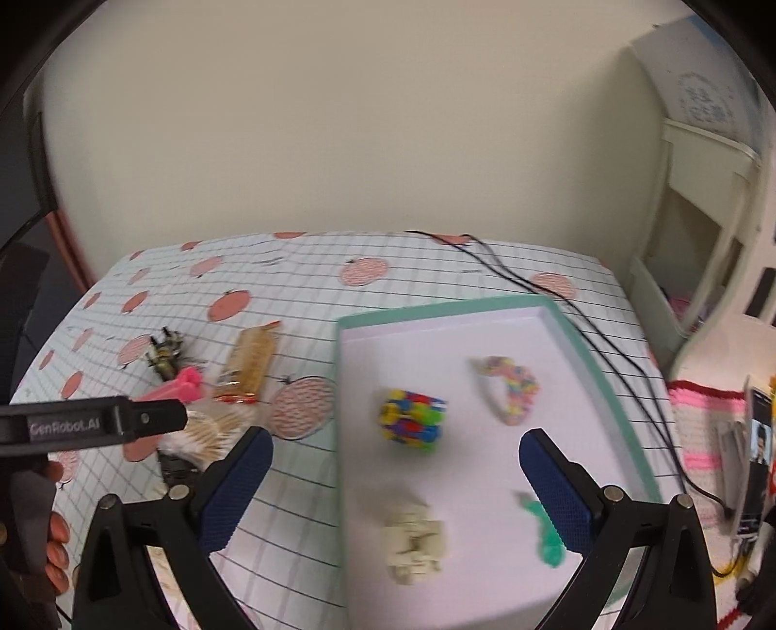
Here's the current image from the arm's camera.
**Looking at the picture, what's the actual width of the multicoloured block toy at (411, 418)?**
4.3 centimeters

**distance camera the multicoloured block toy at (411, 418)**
20.1 centimeters

